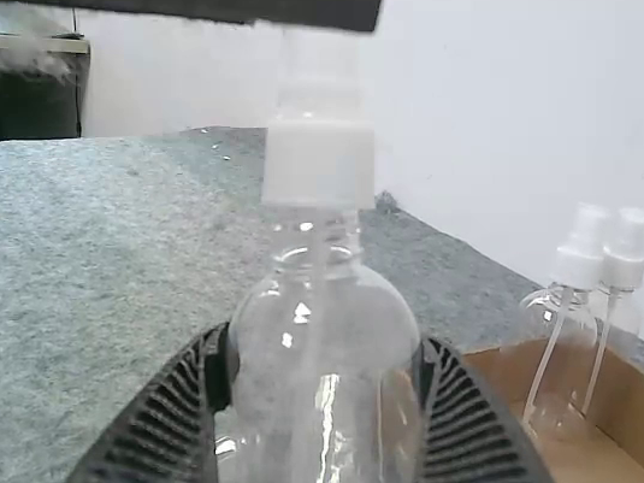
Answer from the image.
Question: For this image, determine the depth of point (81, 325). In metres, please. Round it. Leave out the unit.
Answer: 0.39

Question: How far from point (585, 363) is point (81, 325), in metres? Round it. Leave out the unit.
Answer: 0.33

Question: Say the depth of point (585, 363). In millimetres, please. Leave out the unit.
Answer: 326

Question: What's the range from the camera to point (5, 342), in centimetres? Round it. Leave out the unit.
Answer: 37

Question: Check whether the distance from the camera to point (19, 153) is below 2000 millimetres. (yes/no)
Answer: Yes.

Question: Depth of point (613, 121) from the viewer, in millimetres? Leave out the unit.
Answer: 465

